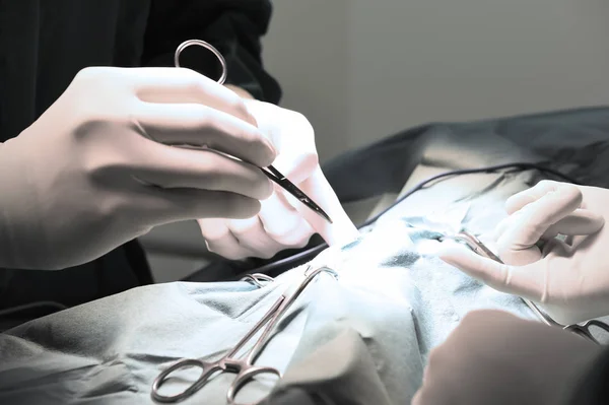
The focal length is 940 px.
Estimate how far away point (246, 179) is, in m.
0.500
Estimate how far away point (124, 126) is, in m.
0.473
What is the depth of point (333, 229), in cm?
60.3
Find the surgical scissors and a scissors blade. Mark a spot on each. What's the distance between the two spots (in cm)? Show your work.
Surgical scissors: pixel (269, 170), depth ≈ 51.9 cm
Scissors blade: pixel (294, 191), depth ≈ 53.1 cm
Offset across the image ≈ 1.8 cm
Depth offset = 53.1 − 51.9 = 1.2 cm
Total distance = √(offset across the image² + depth offset²) = √(1.8² + 1.2²) = 2.2 cm
